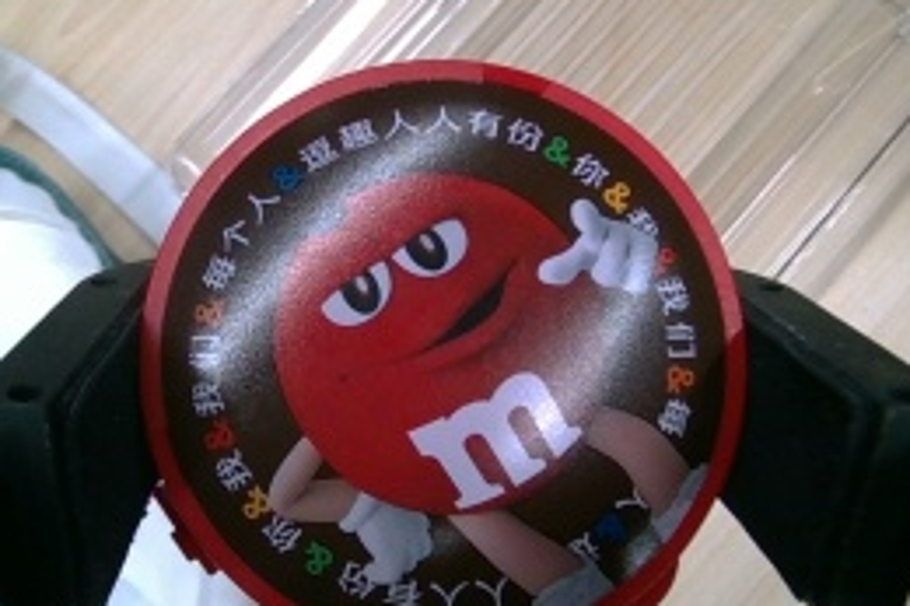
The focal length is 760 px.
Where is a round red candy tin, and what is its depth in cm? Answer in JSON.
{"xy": [442, 348], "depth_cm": 8.4}
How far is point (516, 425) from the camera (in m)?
0.08
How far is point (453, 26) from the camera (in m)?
0.31
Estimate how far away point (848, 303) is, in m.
0.29
